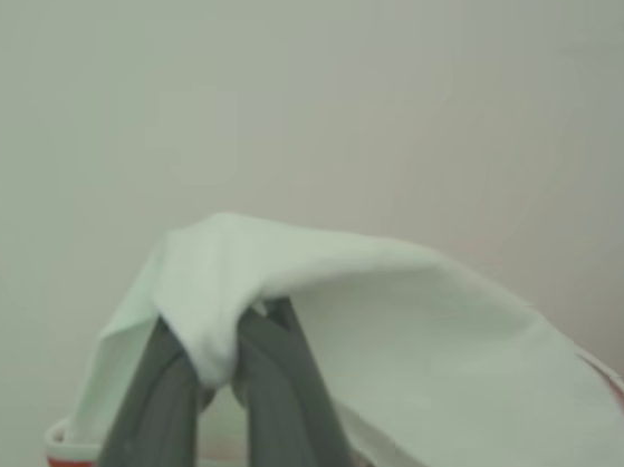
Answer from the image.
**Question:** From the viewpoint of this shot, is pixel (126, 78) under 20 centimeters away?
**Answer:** No.

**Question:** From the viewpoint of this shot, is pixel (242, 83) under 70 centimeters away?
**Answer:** Yes.

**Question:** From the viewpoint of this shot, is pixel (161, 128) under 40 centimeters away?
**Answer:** Yes.

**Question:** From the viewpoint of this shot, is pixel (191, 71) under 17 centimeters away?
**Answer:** No.

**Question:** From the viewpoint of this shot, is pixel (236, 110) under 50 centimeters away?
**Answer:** Yes.

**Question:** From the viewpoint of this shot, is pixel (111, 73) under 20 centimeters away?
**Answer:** No.

